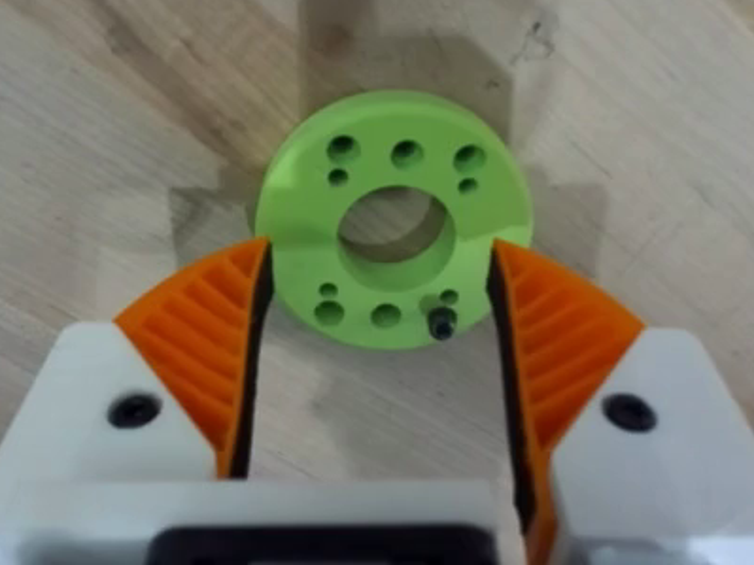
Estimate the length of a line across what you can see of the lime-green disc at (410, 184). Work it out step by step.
True size ≈ 8.5 cm
Edges: (323, 331), (458, 106)
Size in the image = √((458 − 323)² + (331 − 106)²) = 262 px
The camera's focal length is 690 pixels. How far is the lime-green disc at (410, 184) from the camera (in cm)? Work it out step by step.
Depth = focal length × true size ÷ size in the image = 690 × 8.5 ÷ 262 = 22.4 cm
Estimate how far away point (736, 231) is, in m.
0.26
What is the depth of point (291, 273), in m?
0.22
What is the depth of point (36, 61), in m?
0.20
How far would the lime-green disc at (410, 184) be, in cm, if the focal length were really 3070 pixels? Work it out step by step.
Depth = focal length × true size ÷ size in the image = 3070 × 8.5 ÷ 262 = 99.6 cm
